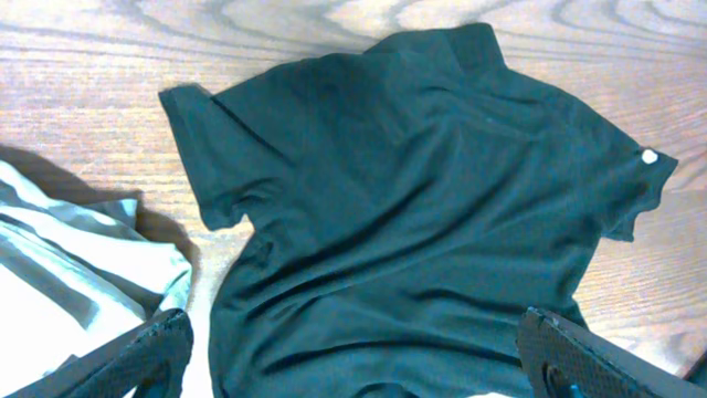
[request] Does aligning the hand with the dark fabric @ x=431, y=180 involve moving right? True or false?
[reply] True.
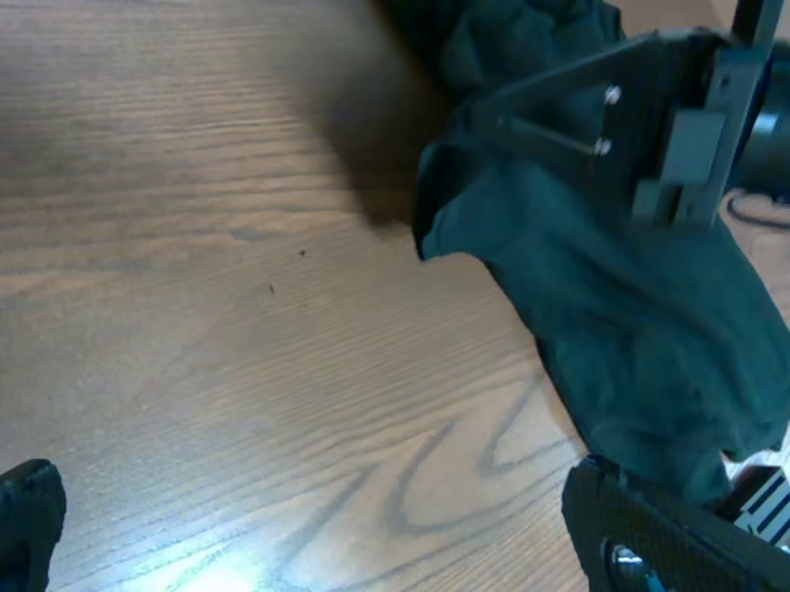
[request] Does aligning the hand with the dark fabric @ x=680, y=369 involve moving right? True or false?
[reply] True.
